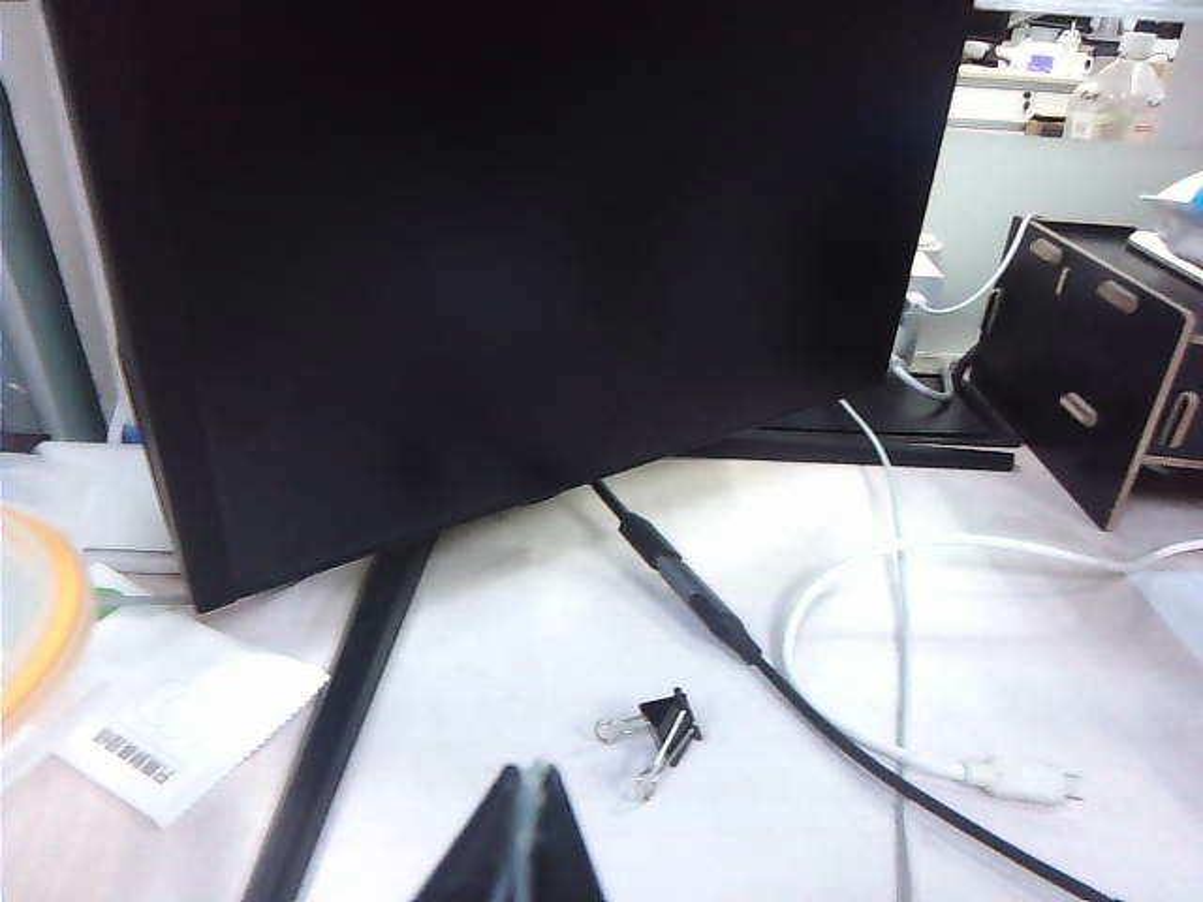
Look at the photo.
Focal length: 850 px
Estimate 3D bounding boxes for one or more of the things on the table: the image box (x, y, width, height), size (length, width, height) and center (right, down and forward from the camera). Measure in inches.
1. black binder clip: [594, 688, 109, 113]; [1.3, 1.1, 0.8]; [0.5, 3.8, 11.9] in

